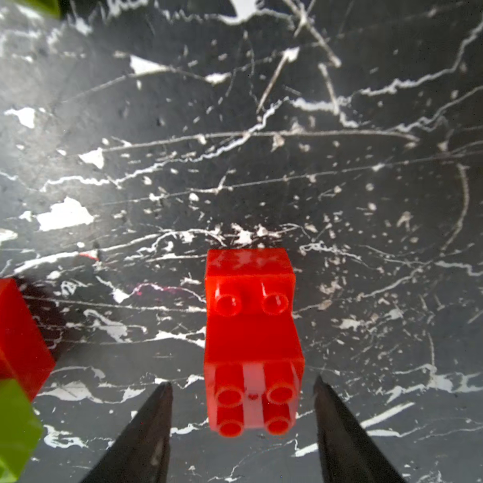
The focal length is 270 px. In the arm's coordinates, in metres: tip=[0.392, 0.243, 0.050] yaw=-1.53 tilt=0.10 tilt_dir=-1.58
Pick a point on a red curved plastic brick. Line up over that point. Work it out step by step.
Red curved plastic brick: at (254, 359)
Spot straight below the gripper: (247, 399)
Gap right in the picture ~ 0.002 m
Gap up in the picture ~ 0.020 m
Picture right, in the arm's axes = (cos(yaw), sin(yaw)) = (cos(-1.53), sin(-1.53)) = (0.041, -0.999)
Picture up, in the arm's axes = (-sin(yaw), cos(yaw)) = (0.999, 0.041)
Move = gap right * picture right + gap up * picture up = 0.002 * (0.041, -0.999) + 0.020 * (0.999, 0.041) = (0.020, -0.001) m
Target = tip + move = (0.392, 0.243) + (0.020, -0.001) = (0.412, 0.242) m
Length of the move = sqrt(0.020**2 + (-0.001)**2) = 0.02002 m
Lined up before the move (within 0.02 m)? 0.02002 >= 0.02, so no
